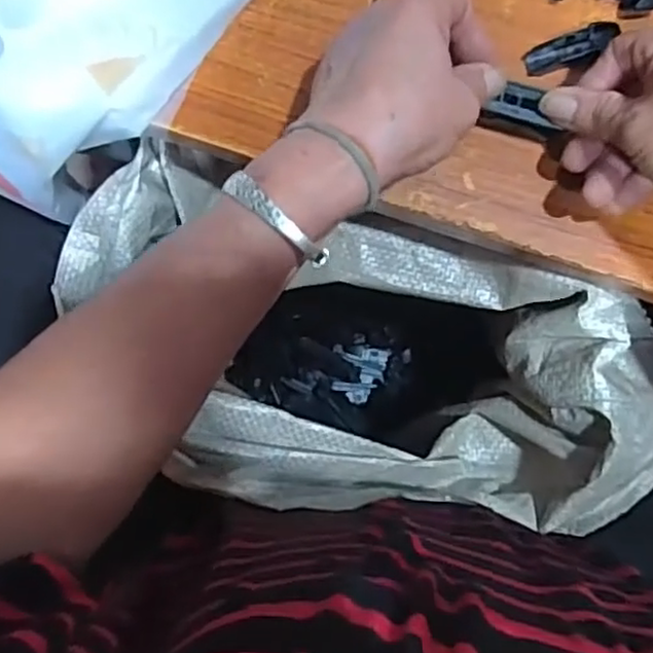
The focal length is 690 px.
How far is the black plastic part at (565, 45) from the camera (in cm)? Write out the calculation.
Endpoints: (525, 70), (620, 32)
Real size ≈ 5.8 cm
Size in pixels = √((620 - 525)² + (70 - 32)²) = 102 px
Depth = focal length · real size / size in pixels = 690 · 5.8 / 102 = 39.2 cm
